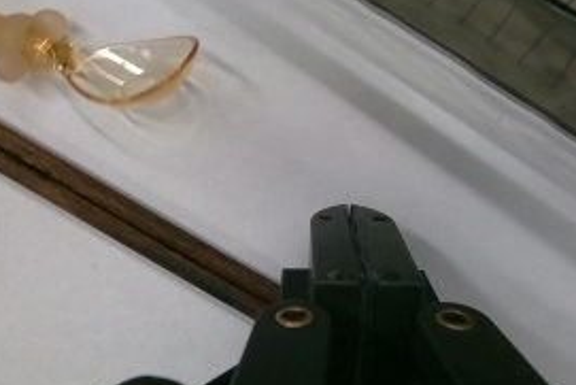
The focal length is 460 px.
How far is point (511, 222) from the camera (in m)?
0.12
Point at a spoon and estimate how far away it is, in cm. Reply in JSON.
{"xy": [128, 73], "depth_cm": 13.2}
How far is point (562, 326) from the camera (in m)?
0.11
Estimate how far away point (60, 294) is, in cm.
11.1
